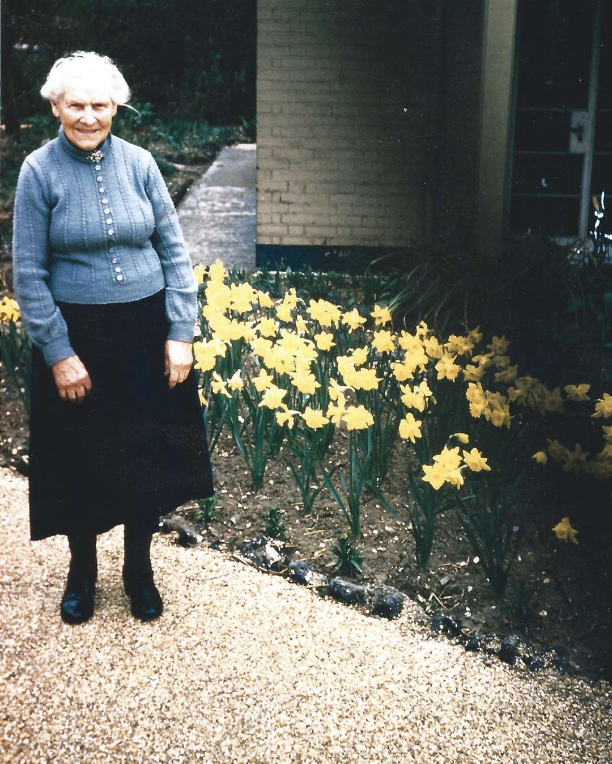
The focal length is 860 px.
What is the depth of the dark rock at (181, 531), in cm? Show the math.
Opposite edges: (163, 518), (199, 544)
True size: about 16.7 cm
Apparent size = sqrt((199 - 163)^2 + (544 - 518)^2) = 44 px
Depth = focal length * true size / apparent size = 860 * 16.7 / 44 = 326.4 cm
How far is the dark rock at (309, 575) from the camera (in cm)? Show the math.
Opposite edges: (288, 568), (327, 580)
True size: about 14.3 cm
Apparent size = sqrt((327 - 288)^2 + (580 - 568)^2) = 41 px
Depth = focal length * true size / apparent size = 860 * 14.3 / 41 = 300.0 cm
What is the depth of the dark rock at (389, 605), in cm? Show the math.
Opposite edges: (372, 605), (403, 605)
True size: about 10.0 cm
Apparent size = 403 - 372 = 31 px
Depth = focal length * true size / apparent size = 860 * 10.0 / 31 = 277.4 cm
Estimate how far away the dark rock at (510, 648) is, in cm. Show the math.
Opposite edges: (510, 635), (510, 665)
True size: about 8.9 cm
Apparent size = 665 - 635 = 30 px
Depth = focal length * true size / apparent size = 860 * 8.9 / 30 = 255.1 cm
